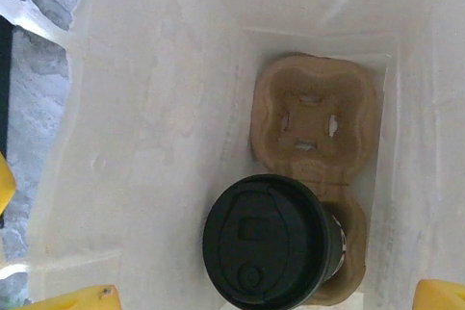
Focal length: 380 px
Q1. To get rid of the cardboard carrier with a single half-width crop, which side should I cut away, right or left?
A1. Right.

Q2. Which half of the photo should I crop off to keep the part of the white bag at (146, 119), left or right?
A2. Right.

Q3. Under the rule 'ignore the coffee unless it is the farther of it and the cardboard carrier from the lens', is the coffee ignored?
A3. Yes.

